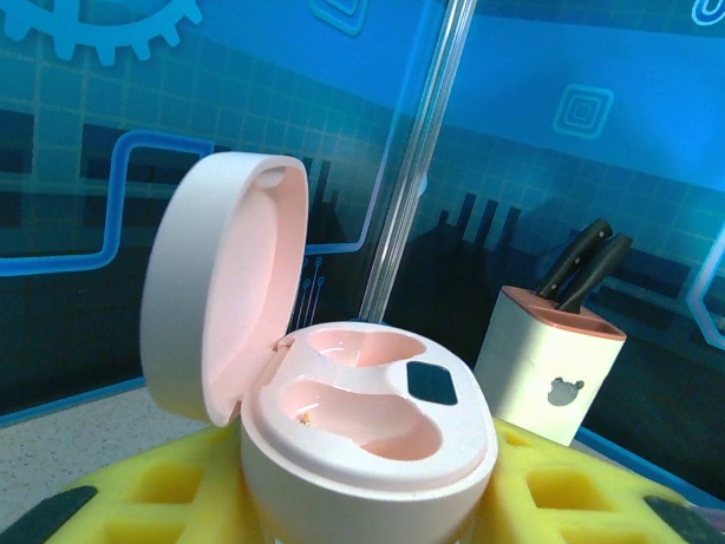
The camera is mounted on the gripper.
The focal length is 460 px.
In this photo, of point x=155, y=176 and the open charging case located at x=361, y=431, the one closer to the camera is the open charging case located at x=361, y=431.
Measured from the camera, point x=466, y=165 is 33.0 inches away.
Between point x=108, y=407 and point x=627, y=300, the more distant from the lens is point x=627, y=300.
